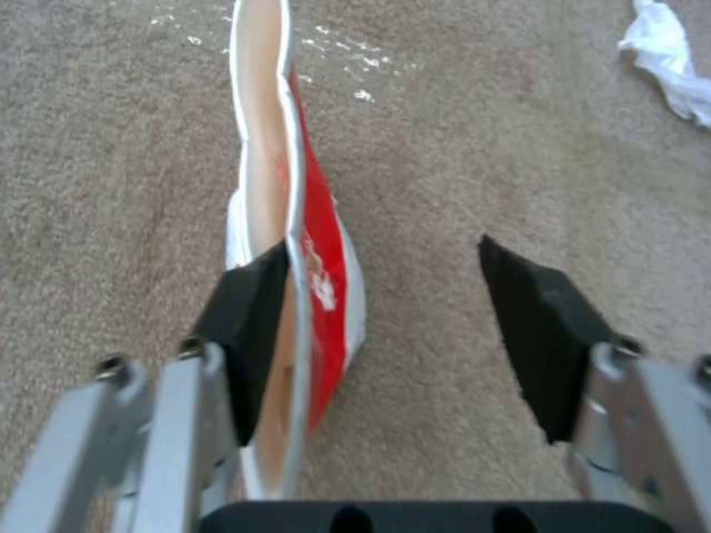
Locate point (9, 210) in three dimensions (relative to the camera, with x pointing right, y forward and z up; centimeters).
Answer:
(-17.5, 18.2, 2.1)

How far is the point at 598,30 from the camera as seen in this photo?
350mm

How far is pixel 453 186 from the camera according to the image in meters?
0.256

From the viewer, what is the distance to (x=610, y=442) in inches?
2.95

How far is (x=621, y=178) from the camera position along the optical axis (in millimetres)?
304

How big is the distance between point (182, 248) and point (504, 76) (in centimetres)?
26.6

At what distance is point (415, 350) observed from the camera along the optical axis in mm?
216

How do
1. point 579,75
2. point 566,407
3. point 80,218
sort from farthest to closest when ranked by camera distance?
point 579,75 > point 80,218 > point 566,407

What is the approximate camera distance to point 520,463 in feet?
0.699

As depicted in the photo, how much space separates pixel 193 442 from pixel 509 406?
20.6 cm

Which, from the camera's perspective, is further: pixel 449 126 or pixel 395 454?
pixel 449 126

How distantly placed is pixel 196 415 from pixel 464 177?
234mm

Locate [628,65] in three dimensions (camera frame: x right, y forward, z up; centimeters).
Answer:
(26.3, 34.8, 14.6)

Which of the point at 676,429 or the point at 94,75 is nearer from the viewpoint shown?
the point at 676,429

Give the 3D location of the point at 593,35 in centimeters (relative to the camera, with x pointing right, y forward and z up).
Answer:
(22.9, 34.7, 16.7)

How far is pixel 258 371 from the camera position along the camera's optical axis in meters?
0.090

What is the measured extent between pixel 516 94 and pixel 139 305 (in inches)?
11.66

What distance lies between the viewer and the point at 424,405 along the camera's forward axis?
0.208 metres

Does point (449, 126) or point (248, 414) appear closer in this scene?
point (248, 414)

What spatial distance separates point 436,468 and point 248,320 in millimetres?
155

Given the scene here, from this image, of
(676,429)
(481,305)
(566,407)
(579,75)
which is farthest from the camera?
(579,75)

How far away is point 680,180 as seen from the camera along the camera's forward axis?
322 mm

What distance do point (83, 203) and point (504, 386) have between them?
0.832ft
